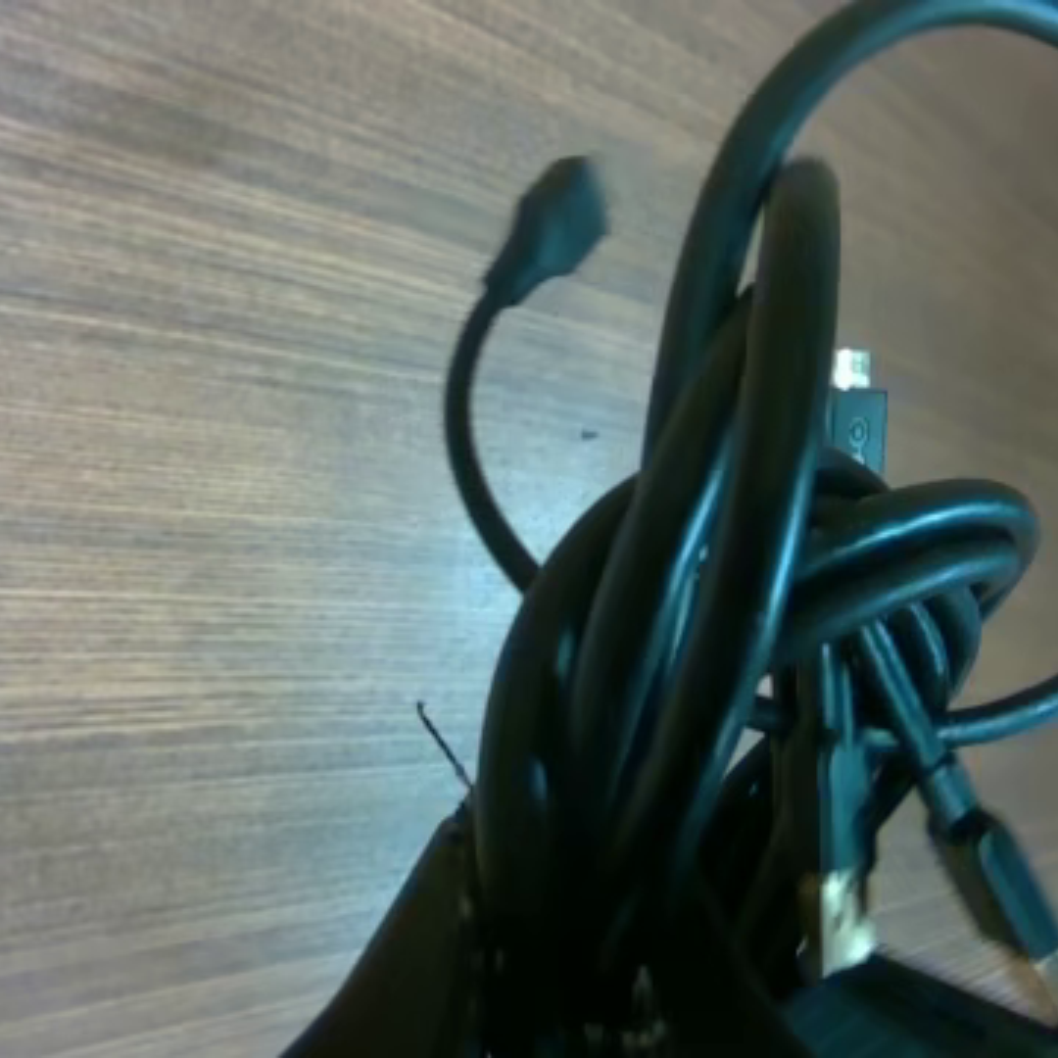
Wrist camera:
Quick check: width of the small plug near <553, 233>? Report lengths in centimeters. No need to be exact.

My estimate is 3 centimeters.

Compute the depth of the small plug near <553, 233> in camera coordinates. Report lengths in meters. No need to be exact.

0.31 meters from the camera.

